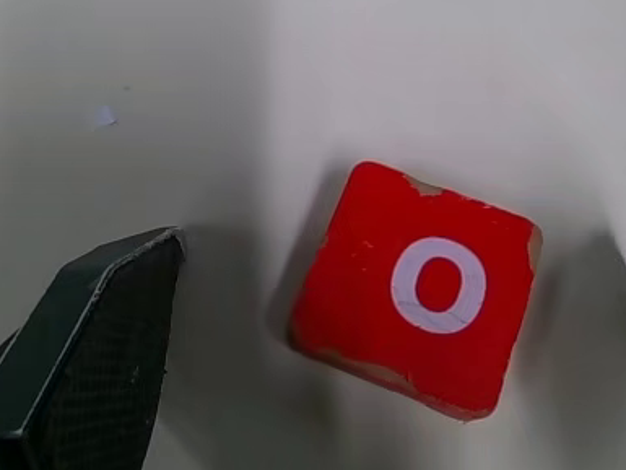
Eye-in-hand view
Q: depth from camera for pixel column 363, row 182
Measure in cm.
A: About 9.8 cm.
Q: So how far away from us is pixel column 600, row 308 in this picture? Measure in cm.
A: About 10.9 cm.
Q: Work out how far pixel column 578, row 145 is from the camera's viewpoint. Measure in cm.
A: About 11.6 cm.
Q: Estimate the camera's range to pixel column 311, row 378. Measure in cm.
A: About 10.3 cm.
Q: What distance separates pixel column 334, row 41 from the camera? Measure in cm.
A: About 11.8 cm.
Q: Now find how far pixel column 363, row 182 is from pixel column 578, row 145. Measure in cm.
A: About 4.4 cm.
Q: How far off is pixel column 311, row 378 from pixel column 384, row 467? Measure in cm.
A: About 1.7 cm.
